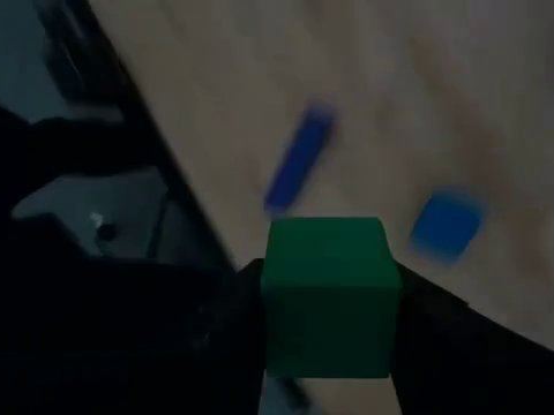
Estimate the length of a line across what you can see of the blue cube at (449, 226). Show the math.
Actual span ≈ 3.0 cm
Opposite edges: (420, 211), (472, 238)
Span in the image = √((472 - 420)² + (238 - 211)²) = 59 px
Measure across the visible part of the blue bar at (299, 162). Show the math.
Actual span ≈ 2.0 cm
Opposite edges: (284, 155), (312, 168)
Span in the image = √((312 - 284)² + (168 - 155)²) = 31 px
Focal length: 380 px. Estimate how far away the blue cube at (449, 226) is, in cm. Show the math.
Distance from the camera = focal length × actual span / span in the image = 380 × 3.0 / 59 = 19.3 cm
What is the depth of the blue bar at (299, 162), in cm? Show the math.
Distance from the camera = focal length × actual span / span in the image = 380 × 2.0 / 31 = 24.5 cm
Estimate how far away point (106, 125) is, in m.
0.33
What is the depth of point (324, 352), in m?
0.09
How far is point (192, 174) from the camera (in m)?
0.31
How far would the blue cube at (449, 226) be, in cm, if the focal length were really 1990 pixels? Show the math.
Distance from the camera = focal length × actual span / span in the image = 1990 × 3.0 / 59 = 101.2 cm
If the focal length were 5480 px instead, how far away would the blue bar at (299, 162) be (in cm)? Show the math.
Distance from the camera = focal length × actual span / span in the image = 5480 × 2.0 / 31 = 353.5 cm
